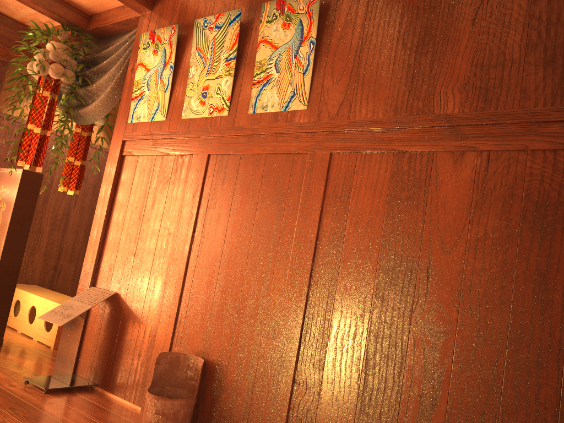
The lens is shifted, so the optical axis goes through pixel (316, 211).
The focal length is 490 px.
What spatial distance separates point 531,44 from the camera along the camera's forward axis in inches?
70.7

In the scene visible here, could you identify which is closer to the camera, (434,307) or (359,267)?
(434,307)

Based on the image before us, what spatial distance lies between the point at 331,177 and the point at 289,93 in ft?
1.70

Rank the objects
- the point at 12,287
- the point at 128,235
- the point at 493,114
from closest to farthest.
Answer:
the point at 493,114
the point at 128,235
the point at 12,287

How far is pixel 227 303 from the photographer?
240 cm

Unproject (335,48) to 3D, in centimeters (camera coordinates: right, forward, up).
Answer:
(9, 231, 78)

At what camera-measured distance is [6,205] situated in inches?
134

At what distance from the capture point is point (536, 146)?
173cm

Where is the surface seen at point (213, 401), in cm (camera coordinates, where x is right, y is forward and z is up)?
(-49, 232, -91)

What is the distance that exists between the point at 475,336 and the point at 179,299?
5.08 ft

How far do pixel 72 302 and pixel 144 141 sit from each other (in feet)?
3.44

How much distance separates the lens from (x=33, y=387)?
2665mm

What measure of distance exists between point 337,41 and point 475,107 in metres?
0.79

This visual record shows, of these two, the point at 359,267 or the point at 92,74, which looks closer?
the point at 359,267

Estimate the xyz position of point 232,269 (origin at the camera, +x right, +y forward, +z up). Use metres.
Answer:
(-0.42, 2.42, -0.29)

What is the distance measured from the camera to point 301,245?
7.25 feet

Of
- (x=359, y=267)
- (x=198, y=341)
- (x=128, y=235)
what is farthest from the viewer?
(x=128, y=235)

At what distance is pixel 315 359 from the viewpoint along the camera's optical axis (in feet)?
6.74

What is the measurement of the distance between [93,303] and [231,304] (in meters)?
0.97

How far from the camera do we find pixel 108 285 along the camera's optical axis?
9.71 ft

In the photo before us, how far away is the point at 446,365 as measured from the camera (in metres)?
1.75

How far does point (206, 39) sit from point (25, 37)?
162 cm

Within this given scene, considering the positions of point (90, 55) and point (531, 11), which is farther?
point (90, 55)
